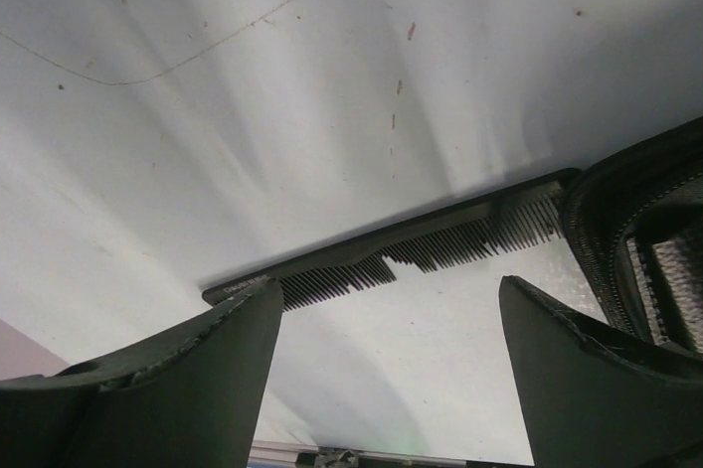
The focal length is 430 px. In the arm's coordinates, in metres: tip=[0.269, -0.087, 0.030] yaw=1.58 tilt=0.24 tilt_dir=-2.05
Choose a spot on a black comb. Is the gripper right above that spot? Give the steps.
Black comb: at (503, 222)
Going straight down, the gripper lands at: (399, 247)
Offset right in the image ≈ 0.036 m
Offset up in the image ≈ 0.019 m
Image right, in the arm's axes = (cos(yaw), sin(yaw)) = (cos(1.58), sin(1.58)) = (-0.009, 1.000)
Image up, in the arm's axes = (-sin(yaw), cos(yaw)) = (-1.000, -0.009)
Move = offset right × image right + offset up × image up = 0.036 × (-0.009, 1.000) + 0.019 × (-1.000, -0.009) = (-0.019, 0.036) m
New position = tip + move = (0.269, -0.087) + (-0.019, 0.036) = (0.250, -0.051) m
Distance to move = √((-0.019)² + 0.036²) = 0.041 m
Lined up (within 0.02 m)? 0.041 ≥ 0.02, so no
